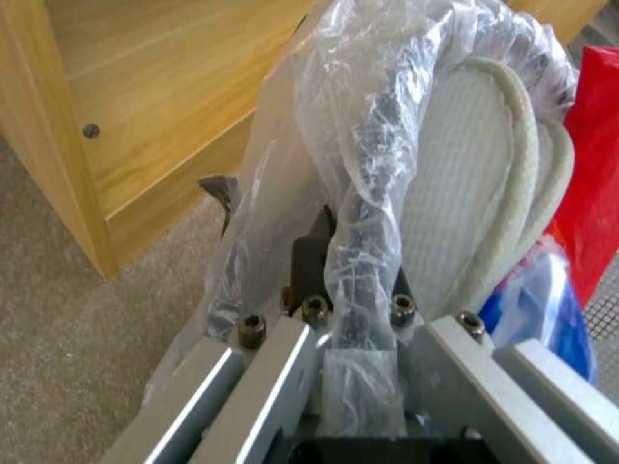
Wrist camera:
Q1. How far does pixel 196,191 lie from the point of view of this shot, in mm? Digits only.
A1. 381

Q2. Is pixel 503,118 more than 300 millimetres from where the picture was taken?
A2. No.

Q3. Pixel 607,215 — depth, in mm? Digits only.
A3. 160

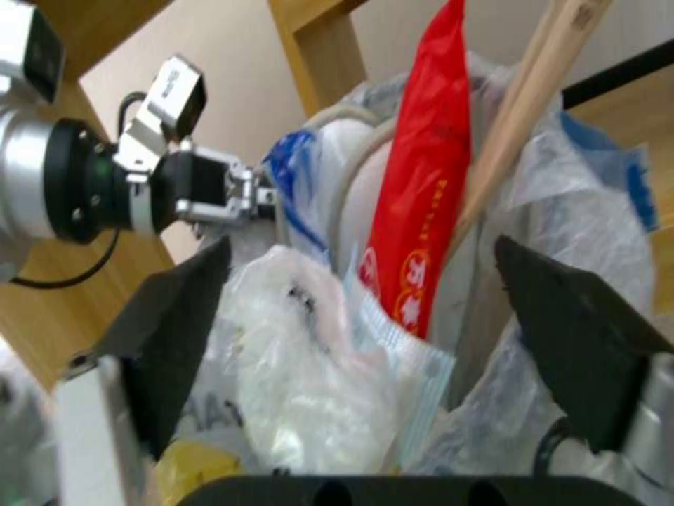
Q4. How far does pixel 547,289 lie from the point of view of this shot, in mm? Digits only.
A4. 98

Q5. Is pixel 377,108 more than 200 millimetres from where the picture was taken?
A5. Yes.

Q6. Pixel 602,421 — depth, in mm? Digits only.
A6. 79

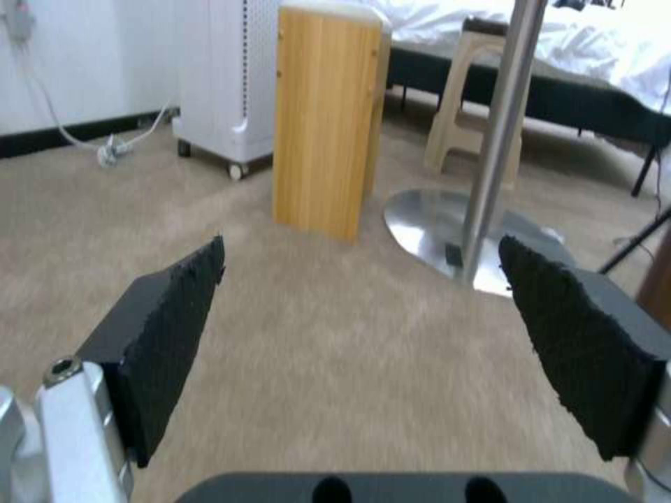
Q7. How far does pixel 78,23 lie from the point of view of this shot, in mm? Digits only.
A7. 1095

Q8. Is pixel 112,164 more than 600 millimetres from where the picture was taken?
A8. Yes.

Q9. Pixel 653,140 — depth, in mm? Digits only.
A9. 1522

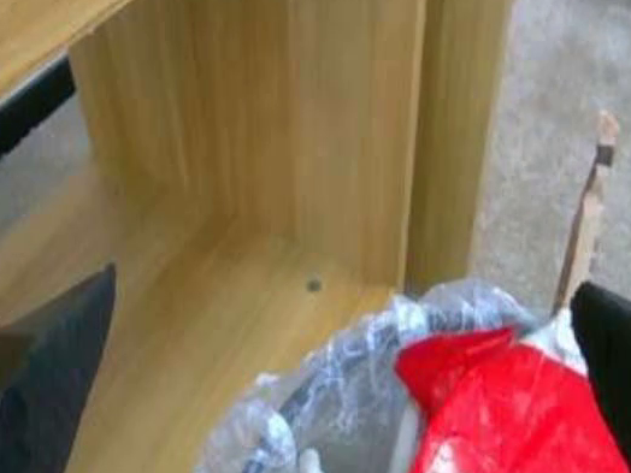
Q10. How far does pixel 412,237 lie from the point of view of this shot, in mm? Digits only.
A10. 635

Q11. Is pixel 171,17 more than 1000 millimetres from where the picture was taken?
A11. No.

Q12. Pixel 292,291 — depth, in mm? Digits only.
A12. 552

